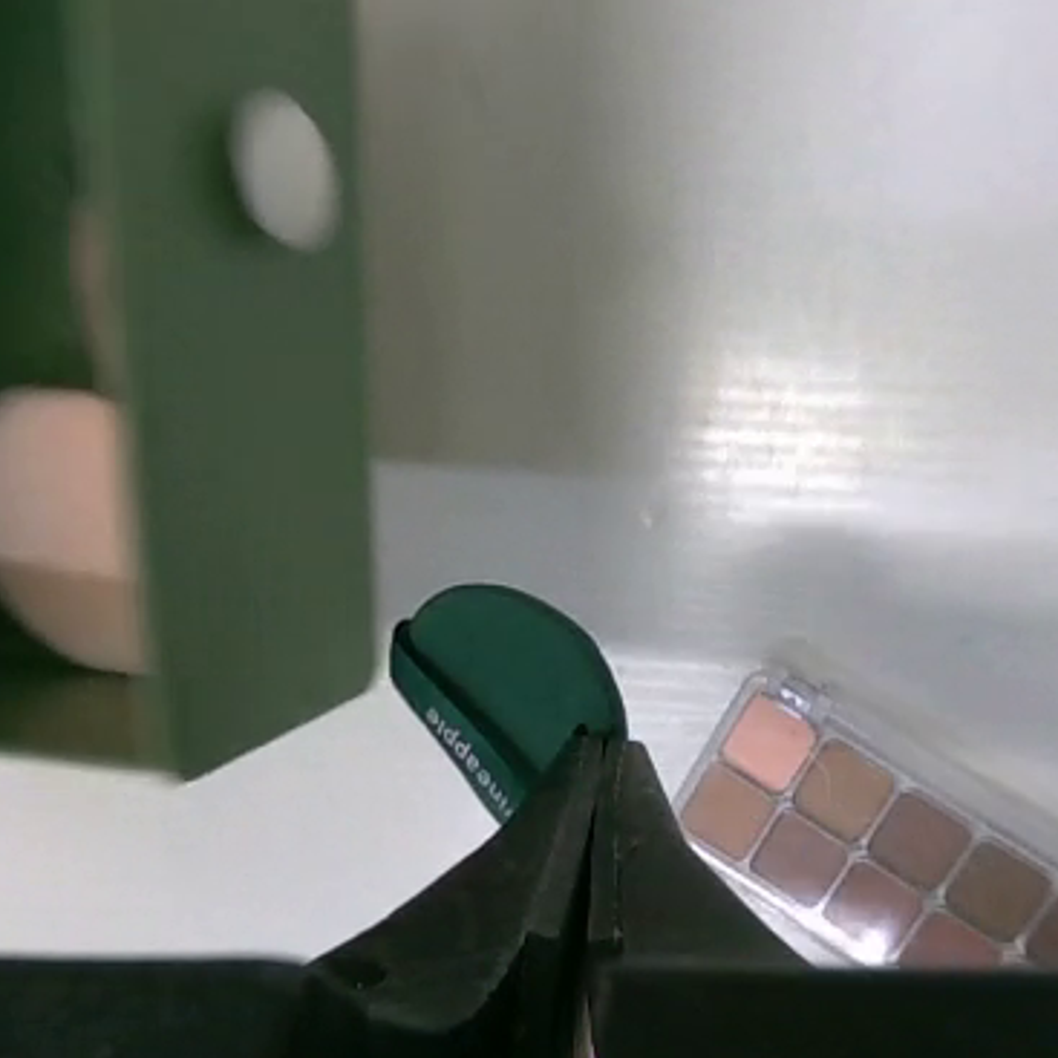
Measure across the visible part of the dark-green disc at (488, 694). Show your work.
Actual span: about 2.4 cm
Edges: (434, 734), (578, 629)
Span in the image = sqrt((578 - 434)^2 + (734 - 629)^2) = 178 px
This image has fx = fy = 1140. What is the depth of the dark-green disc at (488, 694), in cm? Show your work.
Distance = focal length * actual span / span in the image = 1140 * 2.4 / 178 = 15.4 cm
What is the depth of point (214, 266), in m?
0.171
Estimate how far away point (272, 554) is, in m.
0.190
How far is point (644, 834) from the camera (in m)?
0.107
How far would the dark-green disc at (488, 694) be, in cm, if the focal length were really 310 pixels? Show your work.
Distance = focal length * actual span / span in the image = 310 * 2.4 / 178 = 4.2 cm
